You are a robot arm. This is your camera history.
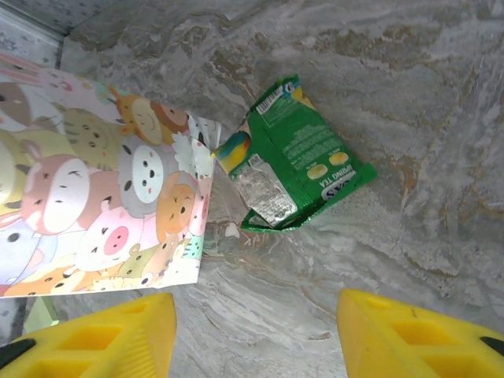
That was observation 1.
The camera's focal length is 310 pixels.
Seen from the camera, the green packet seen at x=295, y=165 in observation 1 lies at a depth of 285 millimeters.
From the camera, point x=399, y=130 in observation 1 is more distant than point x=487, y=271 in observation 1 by 48 millimeters.
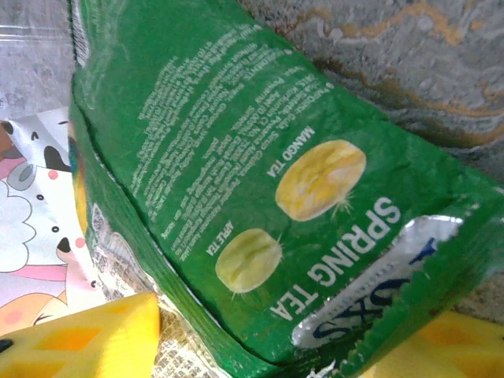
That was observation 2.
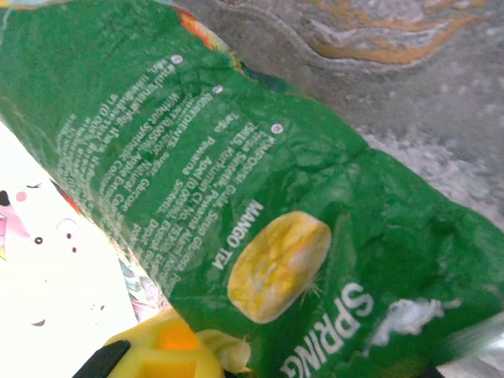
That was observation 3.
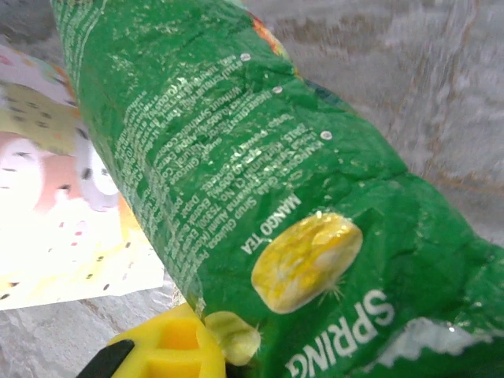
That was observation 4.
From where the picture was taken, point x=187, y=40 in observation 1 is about 461 millimeters away.
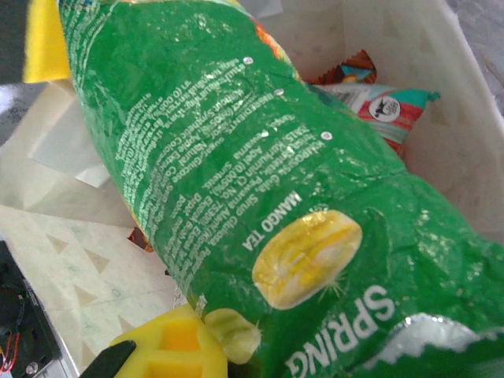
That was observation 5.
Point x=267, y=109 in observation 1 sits 324 millimeters from the camera.
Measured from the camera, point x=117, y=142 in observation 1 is 248 millimeters away.
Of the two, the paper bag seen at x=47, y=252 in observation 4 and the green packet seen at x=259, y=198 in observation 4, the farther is the paper bag.
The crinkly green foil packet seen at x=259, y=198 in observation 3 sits 56 millimeters from the camera.
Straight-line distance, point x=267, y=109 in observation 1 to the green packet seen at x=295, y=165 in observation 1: 78 millimeters.
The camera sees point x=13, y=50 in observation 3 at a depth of 74 millimeters.
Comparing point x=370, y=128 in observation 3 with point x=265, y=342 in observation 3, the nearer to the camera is point x=265, y=342 in observation 3.
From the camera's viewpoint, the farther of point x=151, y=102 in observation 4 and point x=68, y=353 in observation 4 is point x=68, y=353 in observation 4.
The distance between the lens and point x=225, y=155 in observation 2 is 64 millimeters.
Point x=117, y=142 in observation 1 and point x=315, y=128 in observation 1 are 176 millimeters apart.
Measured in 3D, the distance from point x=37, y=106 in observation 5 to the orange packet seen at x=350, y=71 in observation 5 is 158 millimeters.
